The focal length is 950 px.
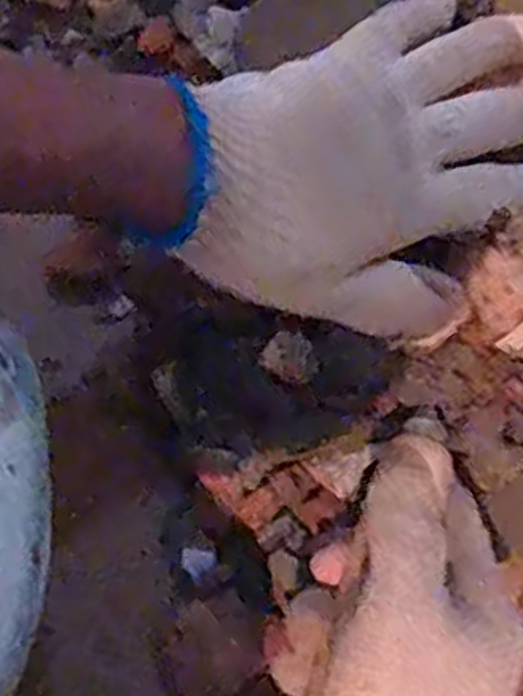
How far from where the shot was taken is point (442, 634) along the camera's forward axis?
1.124ft

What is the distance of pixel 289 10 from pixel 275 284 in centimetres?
16.4

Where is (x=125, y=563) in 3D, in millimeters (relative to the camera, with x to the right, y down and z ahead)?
(-65, 103, 454)

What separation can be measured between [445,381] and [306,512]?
3.42 inches

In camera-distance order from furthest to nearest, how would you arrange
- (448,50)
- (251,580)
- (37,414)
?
(251,580), (448,50), (37,414)

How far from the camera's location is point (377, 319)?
0.398 meters

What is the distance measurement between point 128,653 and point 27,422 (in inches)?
7.34

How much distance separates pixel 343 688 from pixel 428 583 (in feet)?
0.162

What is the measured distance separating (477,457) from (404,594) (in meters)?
0.115

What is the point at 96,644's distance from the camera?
454mm

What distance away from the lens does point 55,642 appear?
45.6 cm

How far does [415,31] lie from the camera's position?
40.9 cm

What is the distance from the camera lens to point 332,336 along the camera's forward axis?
42.7cm

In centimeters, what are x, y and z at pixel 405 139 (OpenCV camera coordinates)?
(5.8, -8.4, 38.6)

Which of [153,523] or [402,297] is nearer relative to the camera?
[402,297]

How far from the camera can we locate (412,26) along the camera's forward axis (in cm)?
41.0

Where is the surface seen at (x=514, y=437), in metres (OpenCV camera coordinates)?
(0.116, 0.041, 0.446)

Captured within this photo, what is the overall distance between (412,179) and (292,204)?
2.10 inches

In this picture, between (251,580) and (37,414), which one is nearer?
(37,414)

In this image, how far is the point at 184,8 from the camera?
475 millimetres

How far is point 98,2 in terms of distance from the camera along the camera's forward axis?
503mm

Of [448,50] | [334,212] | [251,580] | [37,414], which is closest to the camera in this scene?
[37,414]

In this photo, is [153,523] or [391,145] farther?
[153,523]
